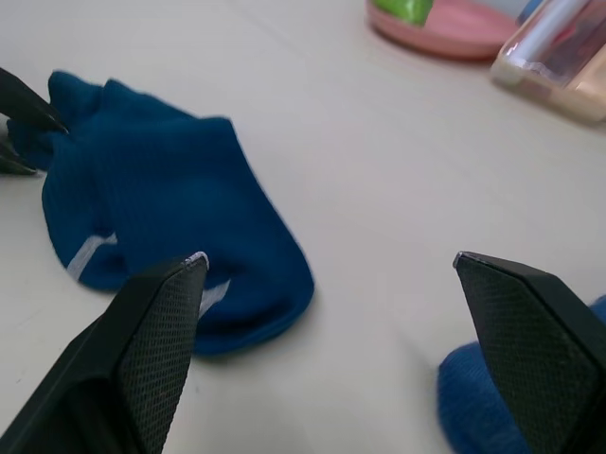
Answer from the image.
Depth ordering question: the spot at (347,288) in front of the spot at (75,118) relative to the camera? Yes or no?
Yes.
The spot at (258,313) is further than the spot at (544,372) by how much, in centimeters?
Roughly 9.1 centimetres.
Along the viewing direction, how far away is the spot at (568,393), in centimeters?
Looks like 6.1 centimetres.
